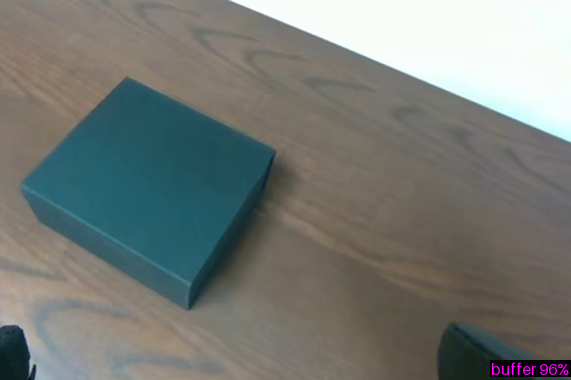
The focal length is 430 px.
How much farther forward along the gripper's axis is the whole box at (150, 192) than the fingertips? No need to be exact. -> Approx. 320 millimeters.
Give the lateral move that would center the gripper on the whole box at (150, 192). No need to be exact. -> Left by 79 millimeters.
